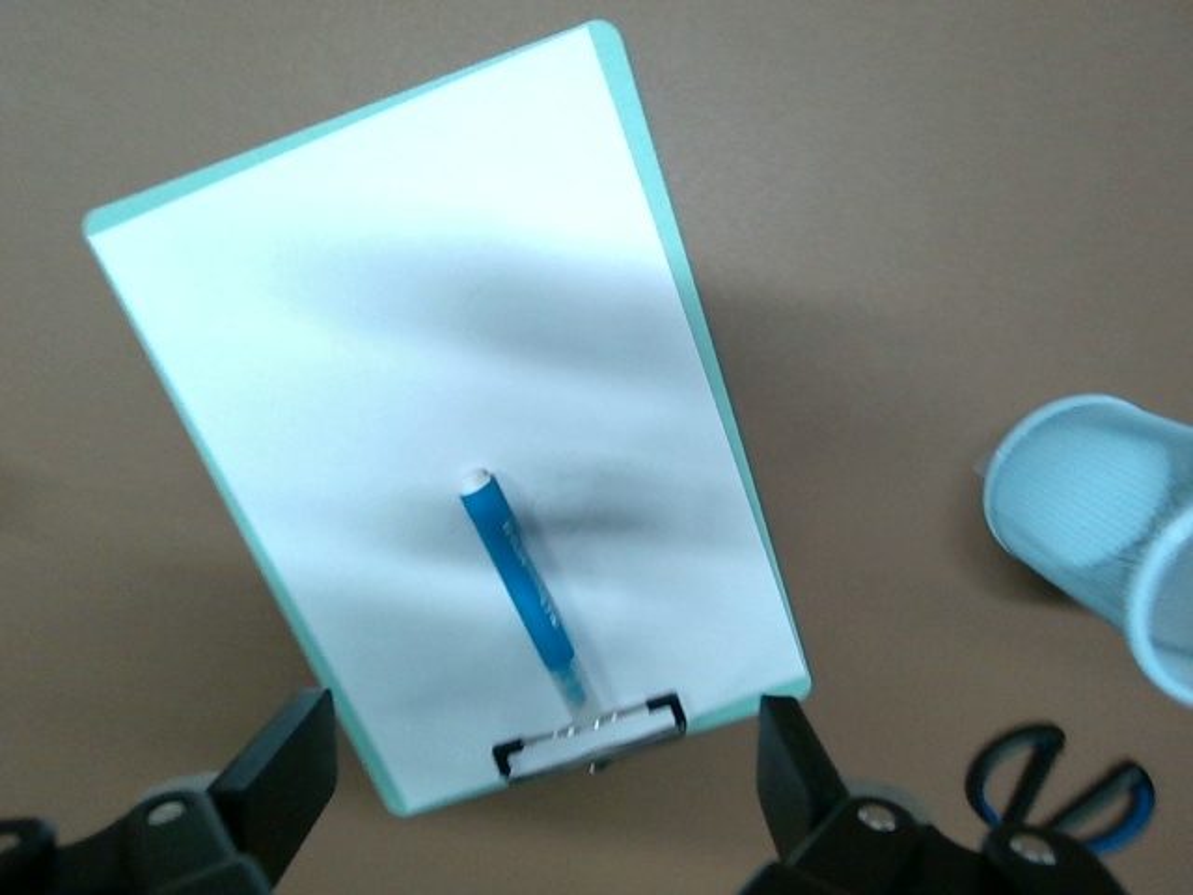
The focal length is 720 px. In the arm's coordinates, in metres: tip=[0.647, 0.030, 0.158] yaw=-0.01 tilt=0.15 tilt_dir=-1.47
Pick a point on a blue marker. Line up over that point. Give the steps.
Blue marker: pixel (481, 495)
Spot straight below the gripper: (566, 493)
Gap right in the image ≈ -0.035 m
Gap up in the image ≈ 0.005 m
Image right, in the arm's axes = (cos(yaw), sin(yaw)) = (cos(-0.01), sin(-0.01)) = (1.000, -0.010)
Image up, in the arm's axes = (-sin(yaw), cos(yaw)) = (0.010, 1.000)
Move = gap right × image right + gap up × image up = -0.035 × (1.000, -0.010) + 0.005 × (0.010, 1.000) = (-0.035, 0.005) m
Target = tip + move = (0.647, 0.030) + (-0.035, 0.005) = (0.612, 0.035) m
Length of the move = √((-0.035)² + 0.005²) = 0.035 m
Lined up before moving (within 0.02 m)? 0.035 ≥ 0.02, so no
